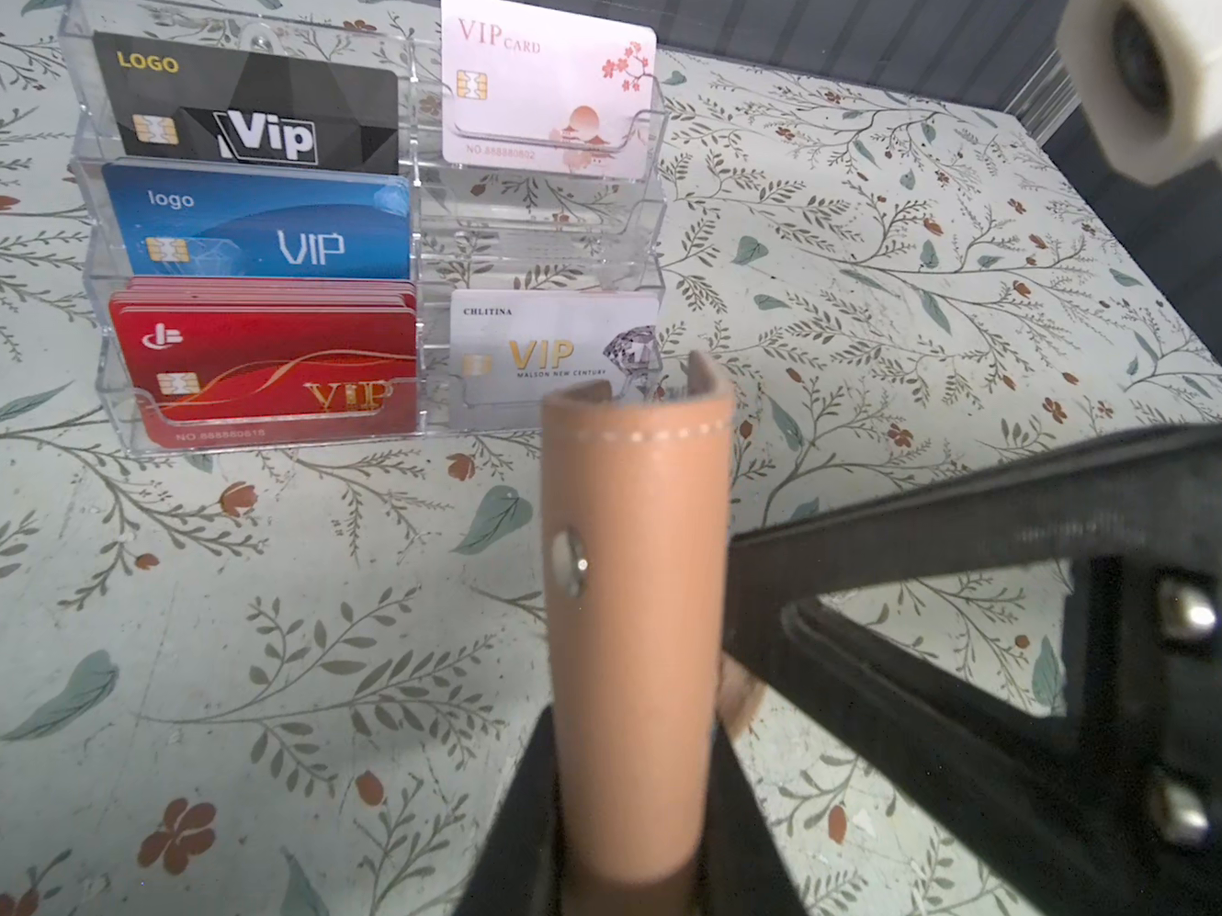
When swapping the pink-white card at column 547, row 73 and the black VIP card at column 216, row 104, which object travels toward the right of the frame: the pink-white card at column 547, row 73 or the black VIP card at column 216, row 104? the black VIP card
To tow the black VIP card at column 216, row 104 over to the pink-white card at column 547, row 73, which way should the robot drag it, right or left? right
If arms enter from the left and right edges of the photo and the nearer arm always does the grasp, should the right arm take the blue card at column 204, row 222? no
